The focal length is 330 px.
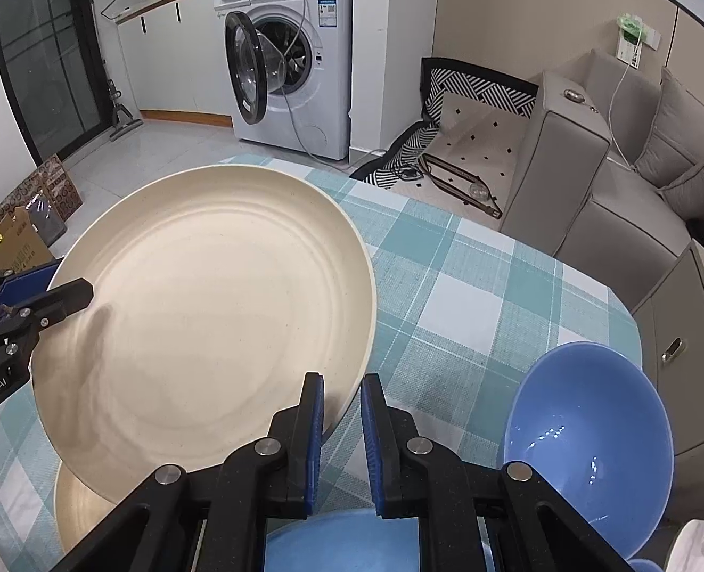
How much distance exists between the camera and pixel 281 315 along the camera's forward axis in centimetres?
16.0

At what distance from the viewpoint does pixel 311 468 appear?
6.9 cm

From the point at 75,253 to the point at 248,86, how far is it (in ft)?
4.157

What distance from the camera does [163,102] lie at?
5.403 feet

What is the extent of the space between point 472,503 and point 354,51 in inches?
48.21

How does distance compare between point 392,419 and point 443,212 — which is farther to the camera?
point 443,212

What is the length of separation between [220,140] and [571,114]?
1558 mm

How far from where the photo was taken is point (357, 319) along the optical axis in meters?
0.144

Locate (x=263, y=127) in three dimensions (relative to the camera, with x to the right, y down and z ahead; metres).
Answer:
(-0.391, -0.719, 1.309)

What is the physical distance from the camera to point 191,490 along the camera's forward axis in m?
0.060

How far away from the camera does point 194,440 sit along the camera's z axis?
127 mm

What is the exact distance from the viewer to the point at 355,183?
0.445 m

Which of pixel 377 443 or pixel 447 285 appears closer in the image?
pixel 377 443

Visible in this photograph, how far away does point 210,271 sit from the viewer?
173mm

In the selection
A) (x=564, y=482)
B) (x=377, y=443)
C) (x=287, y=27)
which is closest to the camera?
(x=377, y=443)

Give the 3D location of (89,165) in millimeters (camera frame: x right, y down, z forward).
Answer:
(-1672, -815, 1489)

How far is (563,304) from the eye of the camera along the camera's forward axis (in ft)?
1.063

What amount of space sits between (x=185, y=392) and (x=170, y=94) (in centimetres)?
218.3

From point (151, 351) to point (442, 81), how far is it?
1.602 metres

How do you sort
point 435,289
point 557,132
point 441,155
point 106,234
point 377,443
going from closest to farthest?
1. point 377,443
2. point 106,234
3. point 435,289
4. point 557,132
5. point 441,155

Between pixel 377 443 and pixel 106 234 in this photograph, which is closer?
pixel 377 443

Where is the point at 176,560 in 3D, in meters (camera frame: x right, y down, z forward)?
(-0.036, 0.057, 0.042)

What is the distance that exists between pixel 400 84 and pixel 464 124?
48.3 cm
